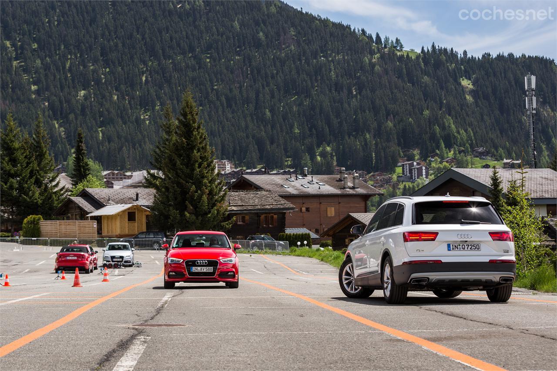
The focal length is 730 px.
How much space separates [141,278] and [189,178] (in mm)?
44966

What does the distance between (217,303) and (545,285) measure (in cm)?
768

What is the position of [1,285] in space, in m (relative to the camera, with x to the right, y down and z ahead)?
(-9.13, 3.28, 24.08)

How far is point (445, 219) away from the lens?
1196 centimetres

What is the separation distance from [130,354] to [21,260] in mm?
47366

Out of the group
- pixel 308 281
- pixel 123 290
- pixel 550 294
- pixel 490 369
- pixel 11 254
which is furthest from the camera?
pixel 11 254

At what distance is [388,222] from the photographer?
1274cm

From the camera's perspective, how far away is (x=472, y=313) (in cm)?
1072

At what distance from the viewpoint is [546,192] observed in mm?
47406

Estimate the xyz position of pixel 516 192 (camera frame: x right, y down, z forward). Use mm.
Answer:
(8392, 261, 25828)

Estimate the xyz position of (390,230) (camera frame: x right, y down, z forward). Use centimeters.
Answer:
(188, 75, 1227)

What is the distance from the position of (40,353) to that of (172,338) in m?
1.57

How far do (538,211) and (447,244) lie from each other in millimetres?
37906

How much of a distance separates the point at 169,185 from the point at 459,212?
63.3 metres

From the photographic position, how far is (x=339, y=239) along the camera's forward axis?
73.6 m

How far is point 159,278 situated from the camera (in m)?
28.7

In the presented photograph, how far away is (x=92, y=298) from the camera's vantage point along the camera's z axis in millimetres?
15586

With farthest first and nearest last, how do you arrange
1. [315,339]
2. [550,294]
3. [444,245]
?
[550,294] → [444,245] → [315,339]

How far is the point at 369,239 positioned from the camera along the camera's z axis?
13.4 m

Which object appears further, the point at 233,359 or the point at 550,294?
the point at 550,294

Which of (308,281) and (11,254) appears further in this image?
(11,254)

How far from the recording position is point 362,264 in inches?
538

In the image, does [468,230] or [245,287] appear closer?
[468,230]
